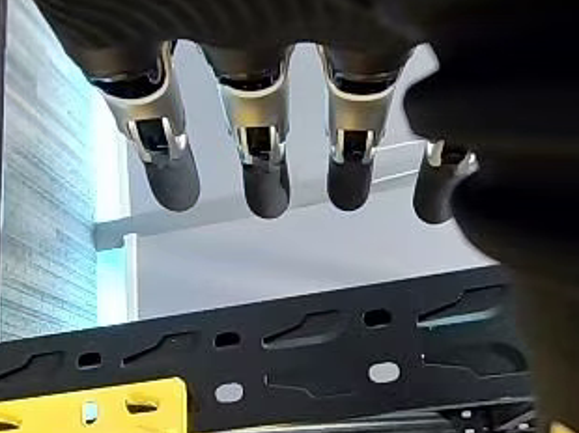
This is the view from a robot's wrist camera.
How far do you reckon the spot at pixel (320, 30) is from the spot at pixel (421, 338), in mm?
They're about 139 millimetres apart.
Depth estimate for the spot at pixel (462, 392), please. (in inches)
7.2 inches, roughly.
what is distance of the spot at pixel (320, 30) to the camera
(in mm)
81 millimetres from the camera.
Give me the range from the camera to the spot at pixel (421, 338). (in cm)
I'd say 19.8 centimetres.
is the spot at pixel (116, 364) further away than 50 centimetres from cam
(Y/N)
N.
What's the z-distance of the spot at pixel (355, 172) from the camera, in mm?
181 millimetres or so.
